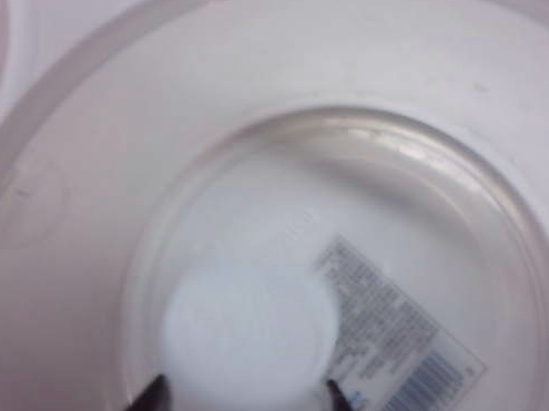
Input: Give the depth of the printed sticker located at <408, 355> relative to the camera.
Output: About 6.0 inches from the camera.
Input: i need the depth for the point at <499, 363>
Output: It's about 5.9 inches away.
Input: Tell me how far it is between the point at <202, 386> and the printed sticker located at <408, 355>.
Output: It comes to 2.5 inches.
Input: what depth is the point at <326, 130> at
Output: Approximately 6.5 inches.
Input: I'd like the distance from the camera to the point at <393, 104>.
Output: Somewhere near 6.4 inches.
